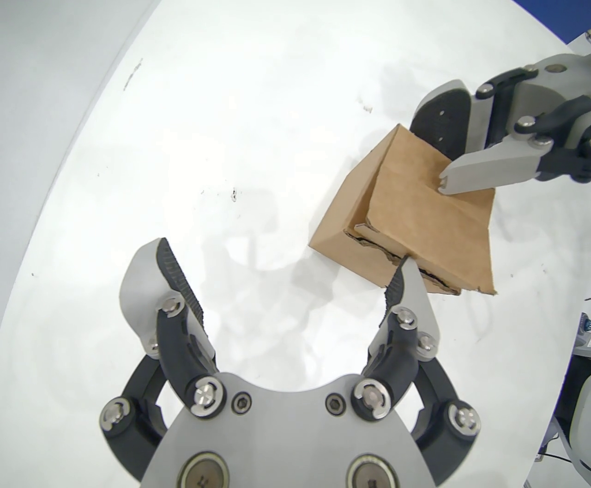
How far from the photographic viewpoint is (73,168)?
181 millimetres

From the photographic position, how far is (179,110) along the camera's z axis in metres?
0.195

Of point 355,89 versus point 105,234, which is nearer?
point 105,234

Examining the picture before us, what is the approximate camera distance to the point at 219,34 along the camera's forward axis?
0.203 m

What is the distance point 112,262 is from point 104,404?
0.120m

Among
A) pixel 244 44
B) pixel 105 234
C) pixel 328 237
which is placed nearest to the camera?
pixel 328 237

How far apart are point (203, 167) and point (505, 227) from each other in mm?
321

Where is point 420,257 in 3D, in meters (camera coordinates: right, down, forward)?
(0.067, 0.004, 0.110)

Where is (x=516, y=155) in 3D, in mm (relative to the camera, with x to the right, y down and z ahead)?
(114, -47, 101)

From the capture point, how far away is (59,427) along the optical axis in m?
0.166

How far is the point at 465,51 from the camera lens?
237mm

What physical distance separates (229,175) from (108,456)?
0.267 meters

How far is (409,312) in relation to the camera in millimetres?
83

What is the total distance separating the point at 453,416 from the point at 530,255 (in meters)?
0.287

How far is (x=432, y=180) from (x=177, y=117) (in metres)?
0.212

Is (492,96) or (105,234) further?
(105,234)

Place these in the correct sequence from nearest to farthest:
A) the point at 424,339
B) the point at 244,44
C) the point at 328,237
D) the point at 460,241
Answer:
the point at 424,339, the point at 460,241, the point at 328,237, the point at 244,44

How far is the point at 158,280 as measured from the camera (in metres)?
0.079

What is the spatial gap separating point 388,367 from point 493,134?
17.3cm

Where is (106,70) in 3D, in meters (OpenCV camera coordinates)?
(-0.180, -0.177, 0.200)

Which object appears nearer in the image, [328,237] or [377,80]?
[328,237]

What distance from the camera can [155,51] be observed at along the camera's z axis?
195mm

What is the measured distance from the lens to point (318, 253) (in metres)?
0.203
